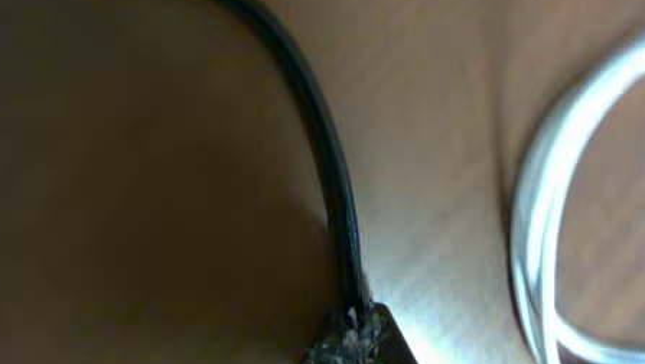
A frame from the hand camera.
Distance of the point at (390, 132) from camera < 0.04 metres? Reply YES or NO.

NO

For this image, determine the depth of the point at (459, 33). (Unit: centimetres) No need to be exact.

The camera is 9 centimetres from the point at (459, 33).

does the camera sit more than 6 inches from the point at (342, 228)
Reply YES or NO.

NO

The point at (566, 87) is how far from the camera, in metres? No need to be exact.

Approximately 0.10 metres.

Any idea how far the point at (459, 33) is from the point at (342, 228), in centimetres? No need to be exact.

About 5 centimetres apart.

